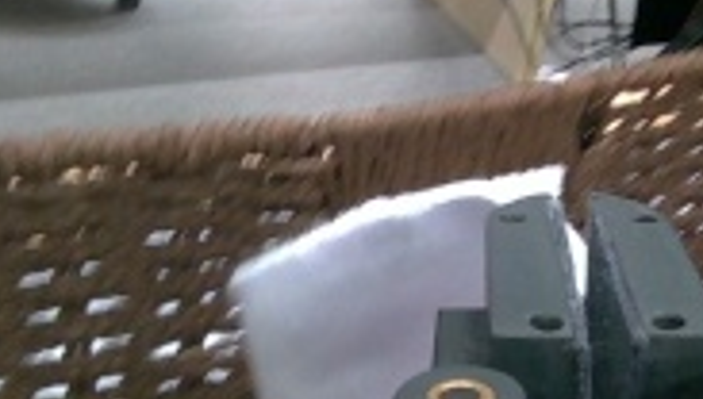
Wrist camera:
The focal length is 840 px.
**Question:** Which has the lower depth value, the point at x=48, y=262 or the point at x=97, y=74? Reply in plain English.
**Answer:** The point at x=48, y=262, I think.

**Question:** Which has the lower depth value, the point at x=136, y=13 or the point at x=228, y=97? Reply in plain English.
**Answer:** The point at x=228, y=97, I think.

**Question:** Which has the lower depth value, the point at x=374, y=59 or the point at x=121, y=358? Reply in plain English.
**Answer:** The point at x=121, y=358, I think.

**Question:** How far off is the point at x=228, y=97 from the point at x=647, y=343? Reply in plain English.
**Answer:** 1.58 metres or so.

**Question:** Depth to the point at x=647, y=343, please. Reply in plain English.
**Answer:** The camera is 0.07 metres from the point at x=647, y=343.

